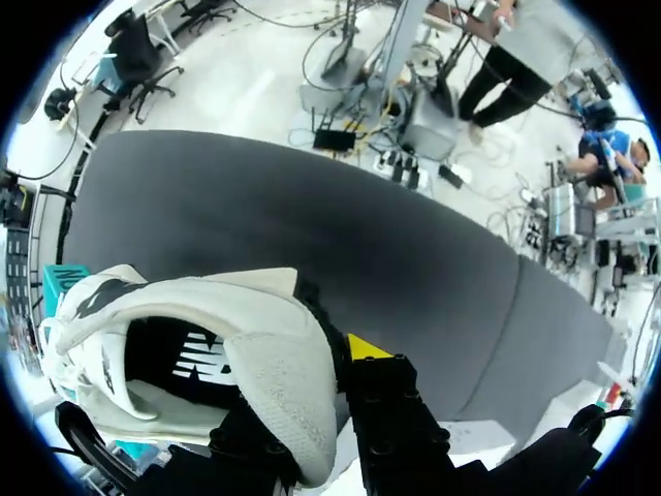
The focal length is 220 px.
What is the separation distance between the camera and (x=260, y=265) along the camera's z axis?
298 mm

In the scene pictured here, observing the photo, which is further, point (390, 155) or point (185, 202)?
point (390, 155)

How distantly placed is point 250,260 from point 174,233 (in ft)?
0.518

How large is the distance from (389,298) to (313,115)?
0.988 meters

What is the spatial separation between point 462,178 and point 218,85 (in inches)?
72.99

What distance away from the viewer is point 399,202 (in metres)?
0.304

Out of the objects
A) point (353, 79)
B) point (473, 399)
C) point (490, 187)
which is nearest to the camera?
point (473, 399)

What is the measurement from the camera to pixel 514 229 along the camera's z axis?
1.083m

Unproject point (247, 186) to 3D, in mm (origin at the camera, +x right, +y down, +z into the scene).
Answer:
(-129, -103, 303)

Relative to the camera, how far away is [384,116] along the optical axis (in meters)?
0.880

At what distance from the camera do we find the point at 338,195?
0.995ft

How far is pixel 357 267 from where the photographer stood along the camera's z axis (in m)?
0.299

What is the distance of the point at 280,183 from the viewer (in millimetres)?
303

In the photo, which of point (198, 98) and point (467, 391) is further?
point (198, 98)

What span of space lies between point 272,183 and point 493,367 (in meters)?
0.515

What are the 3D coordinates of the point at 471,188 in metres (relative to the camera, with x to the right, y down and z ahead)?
(0.848, -0.400, 1.091)

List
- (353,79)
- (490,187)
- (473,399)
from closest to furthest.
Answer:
1. (473,399)
2. (353,79)
3. (490,187)

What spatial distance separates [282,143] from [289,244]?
1.018 meters

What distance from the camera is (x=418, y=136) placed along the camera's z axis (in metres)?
0.850

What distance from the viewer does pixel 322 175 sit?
0.305 m

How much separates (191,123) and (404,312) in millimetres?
1705

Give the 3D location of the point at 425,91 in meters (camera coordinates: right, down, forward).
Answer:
(0.455, -0.800, 0.779)
